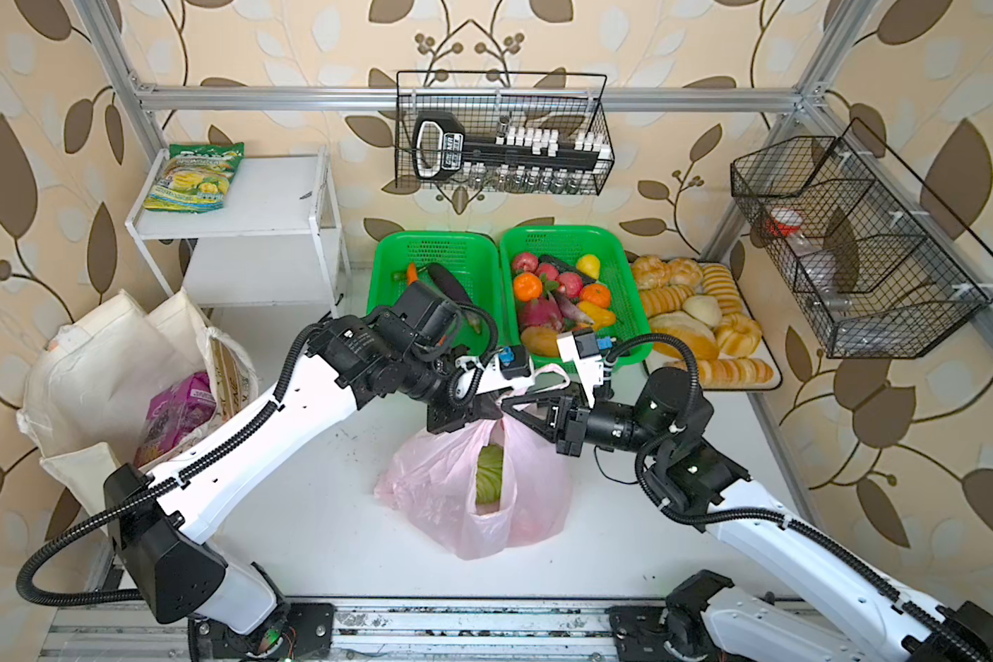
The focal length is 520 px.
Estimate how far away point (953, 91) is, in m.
0.68
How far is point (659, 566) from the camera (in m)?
0.81
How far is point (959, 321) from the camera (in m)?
0.63
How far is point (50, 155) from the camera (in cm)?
77.0
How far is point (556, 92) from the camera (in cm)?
91.4
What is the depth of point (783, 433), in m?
1.00
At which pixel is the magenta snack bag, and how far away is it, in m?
(189, 402), 0.838 m
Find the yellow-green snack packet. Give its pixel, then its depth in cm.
(195, 179), 85.4 cm
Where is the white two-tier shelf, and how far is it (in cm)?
(276, 237), 82.5 cm
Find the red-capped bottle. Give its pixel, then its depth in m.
(785, 222), 0.821 m
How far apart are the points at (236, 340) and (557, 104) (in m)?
0.68
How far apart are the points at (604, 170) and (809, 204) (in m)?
0.36
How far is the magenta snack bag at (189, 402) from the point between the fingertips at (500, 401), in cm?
50.7
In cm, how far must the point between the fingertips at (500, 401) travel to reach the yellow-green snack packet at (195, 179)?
61.1
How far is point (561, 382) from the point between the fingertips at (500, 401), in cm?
8.1
